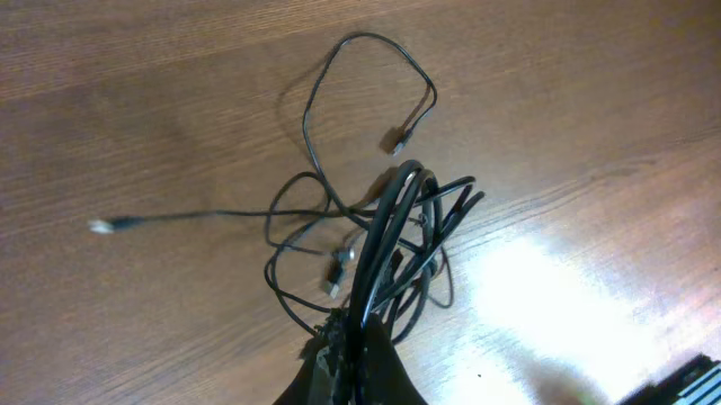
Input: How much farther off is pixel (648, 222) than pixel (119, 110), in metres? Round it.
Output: 0.20 metres
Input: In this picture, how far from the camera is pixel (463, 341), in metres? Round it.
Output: 0.42 metres
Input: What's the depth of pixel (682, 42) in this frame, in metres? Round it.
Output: 0.52 metres
